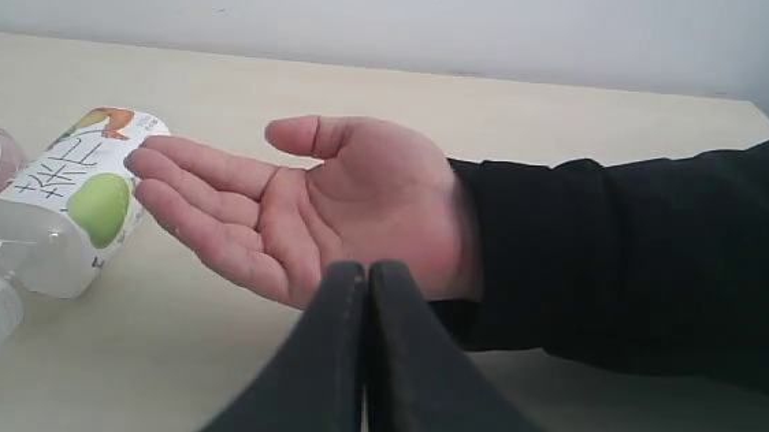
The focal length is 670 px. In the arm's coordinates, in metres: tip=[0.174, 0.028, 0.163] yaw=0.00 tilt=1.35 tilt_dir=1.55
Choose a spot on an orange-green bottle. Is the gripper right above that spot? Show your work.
Orange-green bottle: at (66, 211)
Going straight down, the gripper lands: below the image
Offset right in the image ≈ -0.140 m
Offset up in the image ≈ 0.186 m
Image right, in the arm's axes = (cos(yaw), sin(yaw)) = (cos(0.00), sin(0.00)) = (1.000, 0.000)
Image up, in the arm's axes = (-sin(yaw), cos(yaw)) = (0.000, 1.000)
Move = offset right * image right + offset up * image up = -0.140 * (1.000, 0.000) + 0.186 * (0.000, 1.000) = (-0.140, 0.186) m
New position = tip + move = (0.174, 0.028) + (-0.140, 0.186) = (0.034, 0.214) m
Distance to move = sqrt((-0.140)^2 + 0.186^2) = 0.233 m
Lined up (within 0.02 m)? 0.233 >= 0.02, so no
